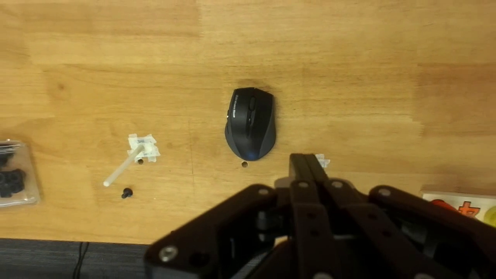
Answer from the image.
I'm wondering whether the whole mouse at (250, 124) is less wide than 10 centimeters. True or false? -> True.
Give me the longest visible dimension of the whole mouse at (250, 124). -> About 10.2 centimeters.
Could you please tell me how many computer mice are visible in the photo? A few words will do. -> Just one mouse.
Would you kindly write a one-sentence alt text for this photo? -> A wooden tabletop seen from above, with a computer mouse near the middle and a few small items around it.
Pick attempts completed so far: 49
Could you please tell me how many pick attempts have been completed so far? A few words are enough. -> 49 pick attempts.
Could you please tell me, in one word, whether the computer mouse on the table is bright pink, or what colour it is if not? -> Black.
